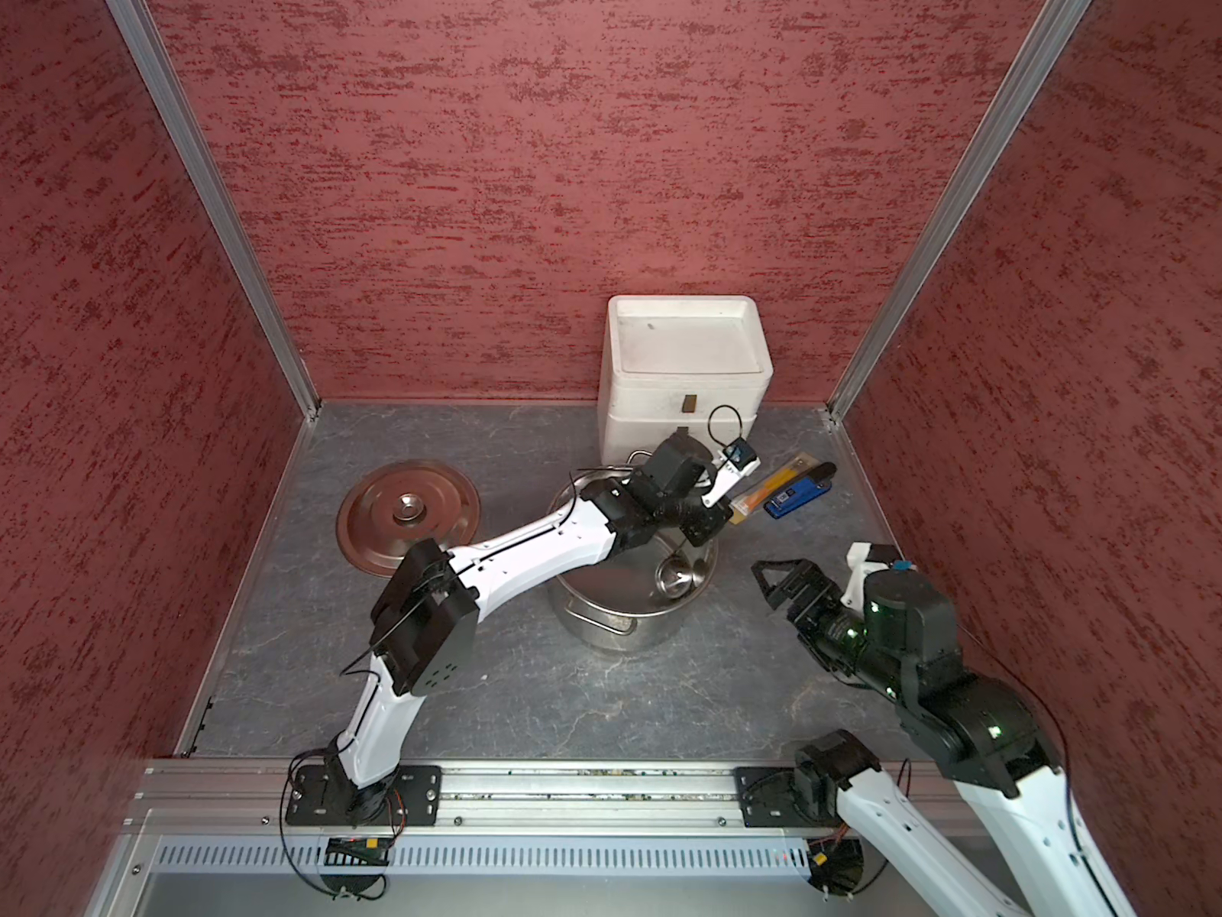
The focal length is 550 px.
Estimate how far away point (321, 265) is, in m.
1.009
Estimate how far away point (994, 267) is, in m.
0.844
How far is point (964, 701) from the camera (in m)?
0.460
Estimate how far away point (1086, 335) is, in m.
0.698
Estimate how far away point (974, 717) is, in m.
0.447
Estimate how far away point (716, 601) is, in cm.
94.1
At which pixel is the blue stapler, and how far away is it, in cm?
(818, 480), 106.2 cm
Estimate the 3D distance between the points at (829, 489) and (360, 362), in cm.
100.0
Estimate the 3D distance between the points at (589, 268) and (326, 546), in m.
0.697
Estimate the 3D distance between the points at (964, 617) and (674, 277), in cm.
75.1
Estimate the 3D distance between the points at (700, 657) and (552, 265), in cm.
71.8
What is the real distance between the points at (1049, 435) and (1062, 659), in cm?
29.7
